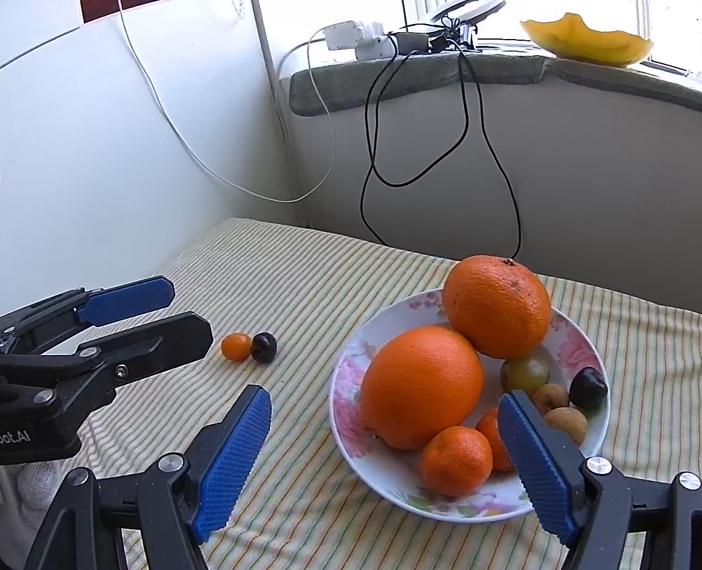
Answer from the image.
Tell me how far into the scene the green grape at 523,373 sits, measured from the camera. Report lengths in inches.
7.7 in
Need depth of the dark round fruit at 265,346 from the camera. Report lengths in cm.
28.4 cm
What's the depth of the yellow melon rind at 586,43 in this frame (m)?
0.270 m
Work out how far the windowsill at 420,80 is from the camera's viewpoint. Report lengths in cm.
41.8 cm
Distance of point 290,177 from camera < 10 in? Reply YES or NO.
NO
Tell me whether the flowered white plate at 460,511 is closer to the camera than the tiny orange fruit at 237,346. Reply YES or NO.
YES
